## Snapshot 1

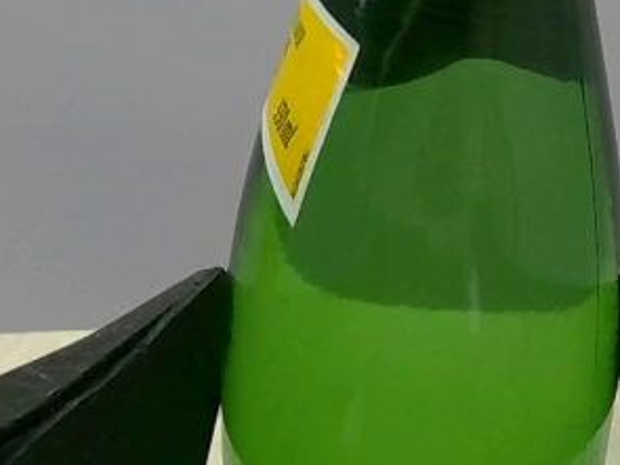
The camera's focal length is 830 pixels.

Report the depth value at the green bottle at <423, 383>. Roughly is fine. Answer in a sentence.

The camera sees the green bottle at <423, 383> at a depth of 0.11 meters.

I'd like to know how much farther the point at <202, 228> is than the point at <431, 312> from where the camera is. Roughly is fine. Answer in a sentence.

Compared with the point at <431, 312>, the point at <202, 228> is farther from the lens by 0.39 meters.

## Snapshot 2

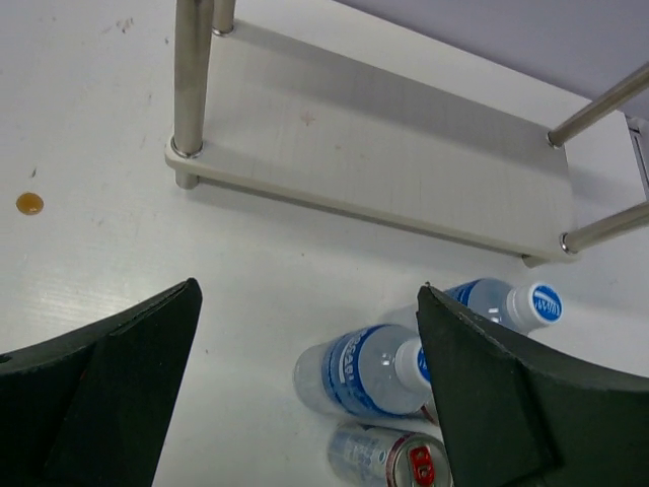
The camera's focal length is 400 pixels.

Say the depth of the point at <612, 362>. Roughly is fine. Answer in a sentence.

The image puts the point at <612, 362> at a depth of 0.53 meters.

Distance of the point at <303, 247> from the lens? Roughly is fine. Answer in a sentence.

The distance from the camera to the point at <303, 247> is 0.45 meters.

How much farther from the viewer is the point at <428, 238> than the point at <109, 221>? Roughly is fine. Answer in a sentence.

In this image, the point at <428, 238> is behind the point at <109, 221> by roughly 0.12 meters.

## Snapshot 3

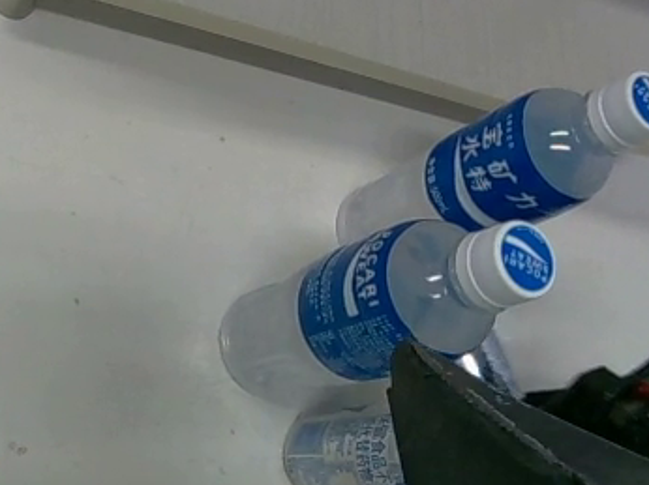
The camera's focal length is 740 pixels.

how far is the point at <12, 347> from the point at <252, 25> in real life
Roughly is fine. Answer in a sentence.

Measured in 3D, the distance from the point at <252, 25> to the point at <12, 347> is 0.22 meters.

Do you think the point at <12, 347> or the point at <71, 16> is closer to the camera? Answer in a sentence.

The nearer to the camera, of the point at <12, 347> and the point at <71, 16>, is the point at <12, 347>.

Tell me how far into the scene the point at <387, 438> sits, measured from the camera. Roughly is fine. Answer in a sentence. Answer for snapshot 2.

By my estimate, the point at <387, 438> is 0.30 meters from the camera.

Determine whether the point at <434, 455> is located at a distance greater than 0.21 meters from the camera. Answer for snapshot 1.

no

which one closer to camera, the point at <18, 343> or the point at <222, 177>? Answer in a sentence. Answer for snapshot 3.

Between the point at <18, 343> and the point at <222, 177>, the lens is nearest to the point at <18, 343>.

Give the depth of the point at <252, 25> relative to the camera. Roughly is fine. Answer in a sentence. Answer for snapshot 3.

In camera coordinates, the point at <252, 25> has a depth of 0.42 meters.

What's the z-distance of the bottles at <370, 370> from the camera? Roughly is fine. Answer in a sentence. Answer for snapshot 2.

The bottles at <370, 370> are at a depth of 0.25 meters.

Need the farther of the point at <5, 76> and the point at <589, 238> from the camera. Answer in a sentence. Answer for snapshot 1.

Of the point at <5, 76> and the point at <589, 238>, the more remote from the camera is the point at <5, 76>.

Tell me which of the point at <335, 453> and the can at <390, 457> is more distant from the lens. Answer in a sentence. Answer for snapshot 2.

Between the point at <335, 453> and the can at <390, 457>, the one lying at greater depth is the point at <335, 453>.

